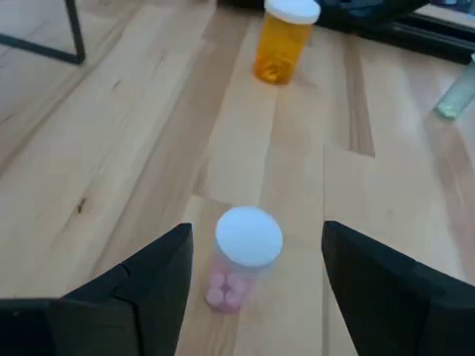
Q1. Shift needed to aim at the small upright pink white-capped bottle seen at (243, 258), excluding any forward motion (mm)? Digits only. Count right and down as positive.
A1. (-4, +12)

